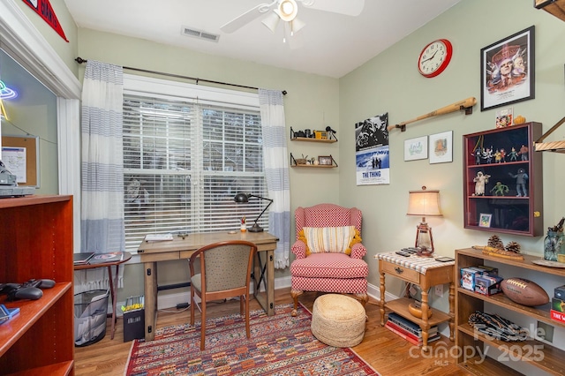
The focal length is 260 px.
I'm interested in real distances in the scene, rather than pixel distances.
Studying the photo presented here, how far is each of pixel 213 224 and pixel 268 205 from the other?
2.25 feet

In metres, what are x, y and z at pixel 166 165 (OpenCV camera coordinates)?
(-1.27, -0.25, 2.79)

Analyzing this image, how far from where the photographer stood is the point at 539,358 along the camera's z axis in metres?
1.46

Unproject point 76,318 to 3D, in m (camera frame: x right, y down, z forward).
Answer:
(-1.66, 1.05, 2.06)

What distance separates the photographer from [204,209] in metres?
2.94

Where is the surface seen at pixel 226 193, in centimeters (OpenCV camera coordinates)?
(-67, 7, 305)

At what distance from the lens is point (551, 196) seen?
1.59 metres

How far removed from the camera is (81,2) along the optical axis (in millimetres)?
2105

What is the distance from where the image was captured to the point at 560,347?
60.4 inches

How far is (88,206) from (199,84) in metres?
1.66

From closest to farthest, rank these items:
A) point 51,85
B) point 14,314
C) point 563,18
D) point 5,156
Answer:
point 14,314 → point 563,18 → point 5,156 → point 51,85

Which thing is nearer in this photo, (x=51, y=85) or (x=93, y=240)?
(x=51, y=85)

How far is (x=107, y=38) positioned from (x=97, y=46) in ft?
0.41

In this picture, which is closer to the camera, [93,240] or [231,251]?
[231,251]

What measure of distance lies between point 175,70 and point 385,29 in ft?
7.19

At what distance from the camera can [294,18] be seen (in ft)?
5.64

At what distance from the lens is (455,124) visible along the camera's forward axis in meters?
2.14

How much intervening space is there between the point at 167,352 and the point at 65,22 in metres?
2.80

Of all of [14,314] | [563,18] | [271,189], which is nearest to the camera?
[14,314]

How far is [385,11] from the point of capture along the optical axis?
2213 mm

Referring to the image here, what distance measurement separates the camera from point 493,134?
6.00 ft

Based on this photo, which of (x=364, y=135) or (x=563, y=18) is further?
(x=364, y=135)

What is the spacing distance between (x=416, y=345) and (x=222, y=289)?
161 centimetres
